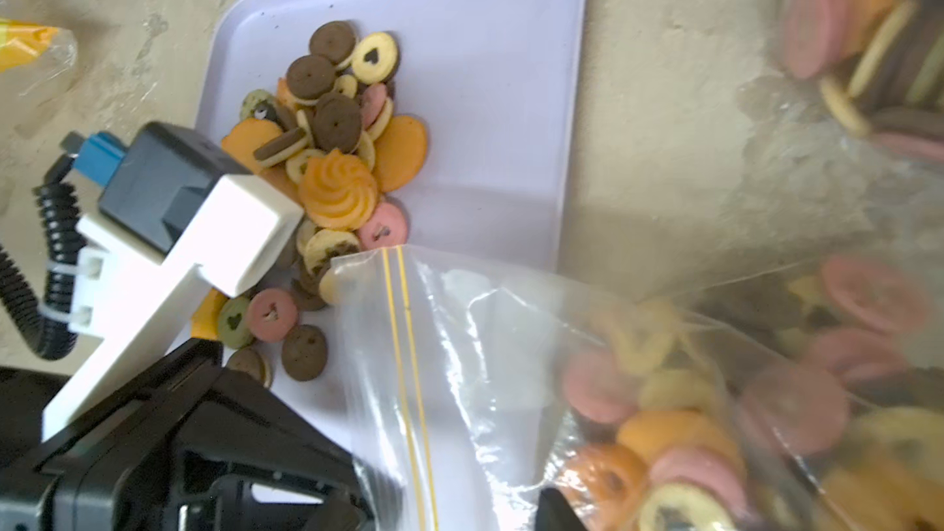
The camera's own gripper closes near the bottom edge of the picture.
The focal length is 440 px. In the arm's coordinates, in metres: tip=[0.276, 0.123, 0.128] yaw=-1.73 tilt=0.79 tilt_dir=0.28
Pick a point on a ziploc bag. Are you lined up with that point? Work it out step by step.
Ziploc bag: at (828, 488)
Going straight down, the gripper lands at: (545, 442)
Error right in the image ≈ 0.087 m
Error up in the image ≈ -0.002 m
Image right, in the arm's axes = (cos(yaw), sin(yaw)) = (cos(-1.73), sin(-1.73)) = (-0.159, -0.987)
Image up, in the arm's axes = (-sin(yaw), cos(yaw)) = (0.987, -0.159)
Move = error right × image right + error up × image up = 0.087 × (-0.159, -0.987) + (-0.002) × (0.987, -0.159) = (-0.016, -0.086) m
New position = tip + move = (0.276, 0.123) + (-0.016, -0.086) = (0.260, 0.037) m
Length of the move = √((-0.016)² + (-0.086)²) = 0.087 m
Lined up (within 0.02 m)? 0.087 ≥ 0.02, so no
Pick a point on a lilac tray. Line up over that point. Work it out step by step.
Lilac tray: at (480, 8)
Going straight down, the gripper lands at: (545, 442)
Error right in the image ≈ -0.024 m
Error up in the image ≈ 0.218 m
Image right, in the arm's axes = (cos(yaw), sin(yaw)) = (cos(-1.73), sin(-1.73)) = (-0.159, -0.987)
Image up, in the arm's axes = (-sin(yaw), cos(yaw)) = (0.987, -0.159)
Move = error right × image right + error up × image up = -0.024 × (-0.159, -0.987) + 0.218 × (0.987, -0.159) = (0.219, -0.011) m
New position = tip + move = (0.276, 0.123) + (0.219, -0.011) = (0.495, 0.112) m
Length of the move = √(0.219² + (-0.011)²) = 0.219 m
Lined up to begin with (within 0.02 m)? 0.219 ≥ 0.02, so no
